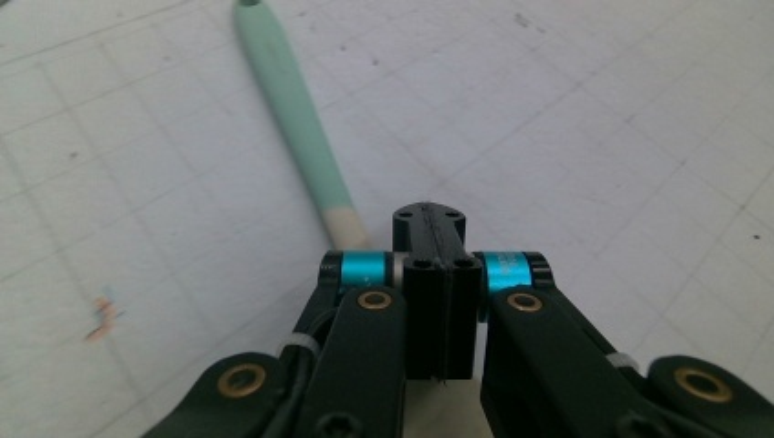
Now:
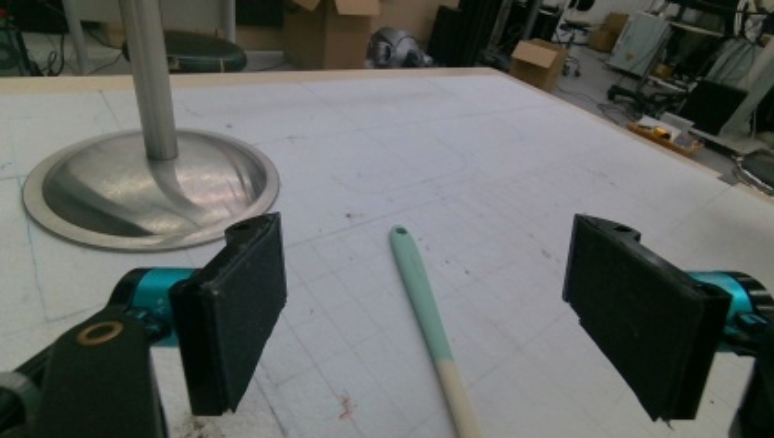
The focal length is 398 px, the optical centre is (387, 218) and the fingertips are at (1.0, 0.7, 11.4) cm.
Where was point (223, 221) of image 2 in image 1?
out of view
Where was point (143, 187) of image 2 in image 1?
out of view
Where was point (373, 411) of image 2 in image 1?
[151, 319]
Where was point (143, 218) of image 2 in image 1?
out of view
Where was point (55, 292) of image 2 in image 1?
out of view
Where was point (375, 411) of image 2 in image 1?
[155, 319]
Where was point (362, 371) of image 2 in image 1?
[145, 252]
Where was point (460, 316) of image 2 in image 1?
[348, 137]
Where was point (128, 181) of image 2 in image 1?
out of view
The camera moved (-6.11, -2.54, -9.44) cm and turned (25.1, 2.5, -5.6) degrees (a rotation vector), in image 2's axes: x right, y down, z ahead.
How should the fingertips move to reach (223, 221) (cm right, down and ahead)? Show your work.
Match in image 1: out of view, so can't triangulate
Depth: about 24.5 cm
Right of the camera = (x - centre x) * depth / focal length = (223 - 387) * 24.5 / 398 = -10.1 cm
Down from the camera = (y - centre y) * depth / focal length = (221 - 218) * 24.5 / 398 = 0.2 cm
From the fingertips = (right, down, depth) - fingertips = (-10.1, 0.2, 24.5) - (1.0, 0.7, 11.4) = (-11.1, -0.5, 13.1) cm
If I closed now, would that point be between the fingertips? no
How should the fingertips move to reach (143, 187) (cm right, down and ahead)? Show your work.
Match in image 1: out of view, so can't triangulate
Depth: about 24.7 cm
Right of the camera: about -15.3 cm
Down from the camera: about -2.0 cm
From the fingertips = (right, down, depth) - fingertips = (-15.3, -2.0, 24.7) - (1.0, 0.7, 11.4) = (-16.3, -2.7, 13.3) cm
If I closed now, would that point be between the fingertips? no
